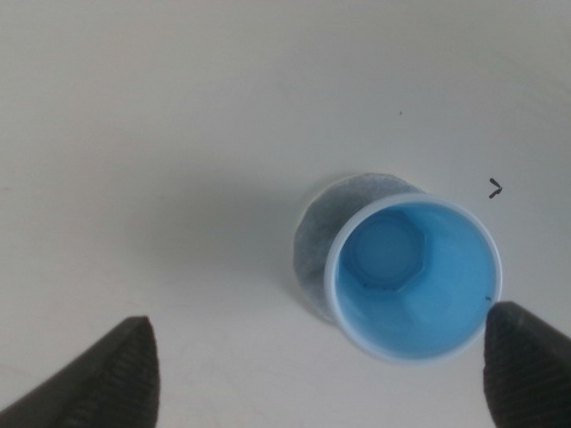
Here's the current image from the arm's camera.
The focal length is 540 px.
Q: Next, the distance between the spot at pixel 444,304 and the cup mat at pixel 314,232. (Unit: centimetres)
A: 7.6
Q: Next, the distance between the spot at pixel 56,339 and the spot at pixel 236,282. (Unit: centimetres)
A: 10.0
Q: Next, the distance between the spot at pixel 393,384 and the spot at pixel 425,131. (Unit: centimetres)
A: 13.8
